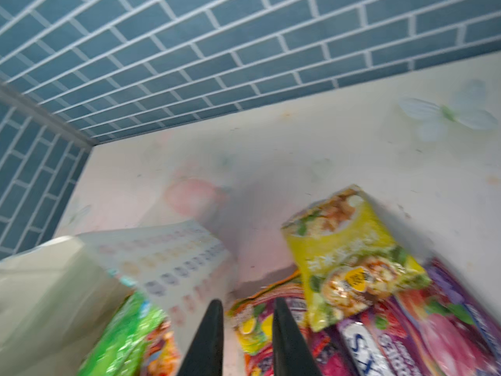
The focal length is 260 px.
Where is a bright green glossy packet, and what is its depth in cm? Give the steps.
Position in the image: (108, 367)
Opposite edges: (102, 335), (141, 360)
Size in pixels = sqrt((141 - 102)^2 + (360 - 335)^2) = 46 px
Real size: about 4.6 cm
Distance = focal length * real size / size in pixels = 260 * 4.6 / 46 = 26.0 cm
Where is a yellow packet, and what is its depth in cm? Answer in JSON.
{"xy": [354, 264], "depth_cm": 30.2}
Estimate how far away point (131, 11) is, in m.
0.446
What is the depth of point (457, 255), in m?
0.302
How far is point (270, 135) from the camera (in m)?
0.518
